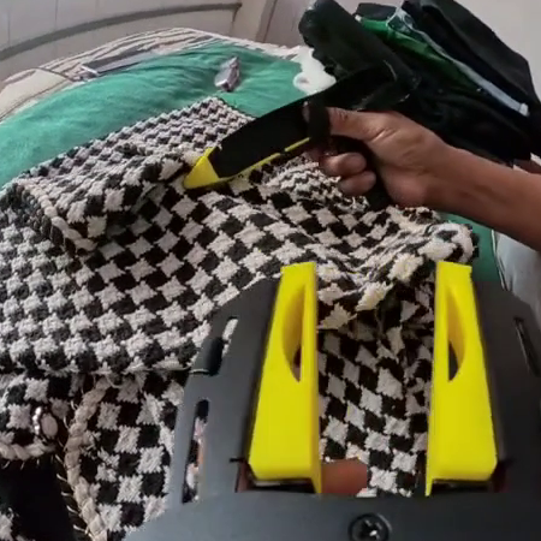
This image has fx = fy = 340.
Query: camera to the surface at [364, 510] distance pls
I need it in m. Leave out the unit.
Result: 0.047
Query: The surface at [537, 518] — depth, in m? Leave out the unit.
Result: 0.035
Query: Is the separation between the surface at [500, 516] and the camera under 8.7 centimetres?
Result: yes
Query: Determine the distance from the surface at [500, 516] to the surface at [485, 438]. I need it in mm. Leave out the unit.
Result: 22
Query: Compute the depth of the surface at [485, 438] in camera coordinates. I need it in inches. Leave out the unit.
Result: 2.3
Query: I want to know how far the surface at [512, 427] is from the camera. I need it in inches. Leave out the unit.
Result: 2.2
